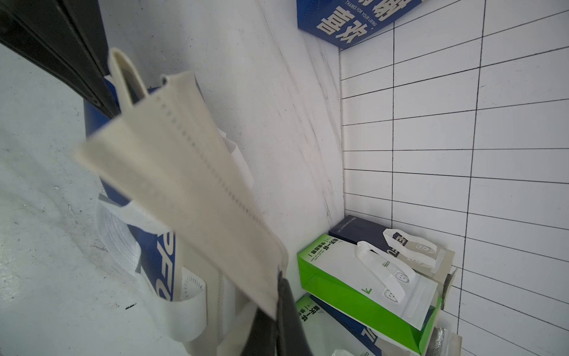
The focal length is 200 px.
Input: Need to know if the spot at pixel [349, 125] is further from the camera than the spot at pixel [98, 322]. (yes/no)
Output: yes
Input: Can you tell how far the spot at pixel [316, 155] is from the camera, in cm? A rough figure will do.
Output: 56
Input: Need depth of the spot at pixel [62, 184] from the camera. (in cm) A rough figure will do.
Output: 24
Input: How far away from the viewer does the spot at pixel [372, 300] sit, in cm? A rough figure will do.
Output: 38
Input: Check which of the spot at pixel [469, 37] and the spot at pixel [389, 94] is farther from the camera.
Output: spot at pixel [389, 94]
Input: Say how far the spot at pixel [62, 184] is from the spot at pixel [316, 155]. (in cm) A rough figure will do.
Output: 49
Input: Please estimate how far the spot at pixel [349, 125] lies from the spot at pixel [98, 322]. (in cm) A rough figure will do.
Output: 69
